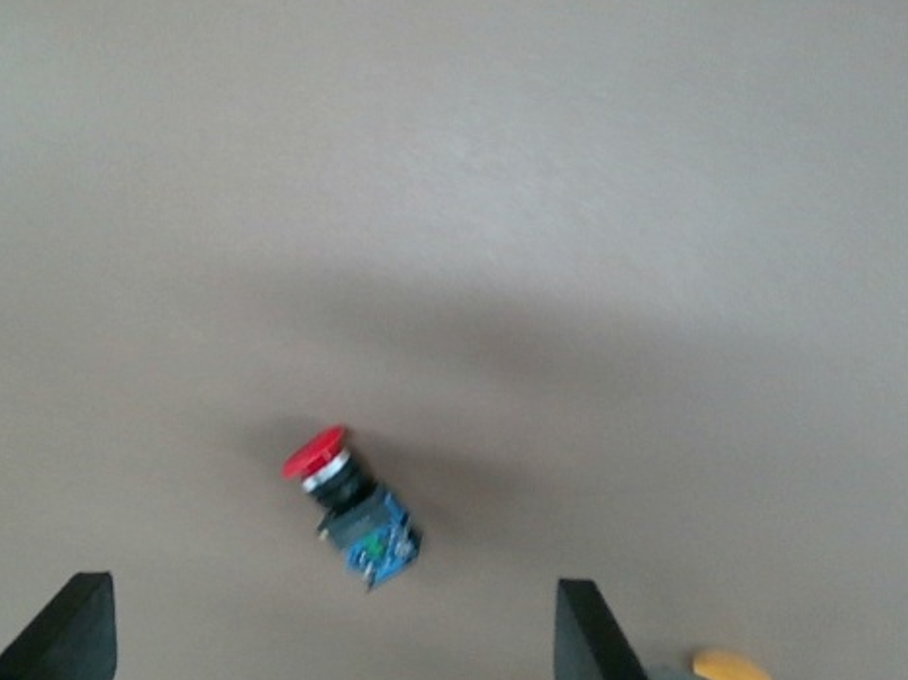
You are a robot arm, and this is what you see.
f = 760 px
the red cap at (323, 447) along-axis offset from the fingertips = 8 inches
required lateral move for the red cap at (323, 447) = left
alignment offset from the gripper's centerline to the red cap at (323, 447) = left by 1 inch and down by 1 inch
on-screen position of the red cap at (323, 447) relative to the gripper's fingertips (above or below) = above
